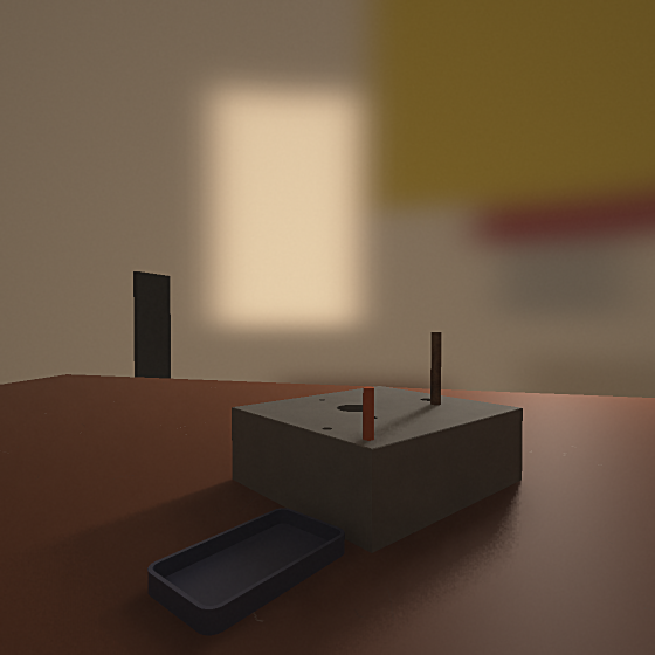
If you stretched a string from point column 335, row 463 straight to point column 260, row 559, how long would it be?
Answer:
6 cm
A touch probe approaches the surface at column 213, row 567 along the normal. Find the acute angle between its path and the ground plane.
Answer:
90°
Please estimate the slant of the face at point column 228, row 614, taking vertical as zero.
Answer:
0°
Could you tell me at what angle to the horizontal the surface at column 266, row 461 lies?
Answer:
90°
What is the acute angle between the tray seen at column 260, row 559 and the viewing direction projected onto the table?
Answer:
40°
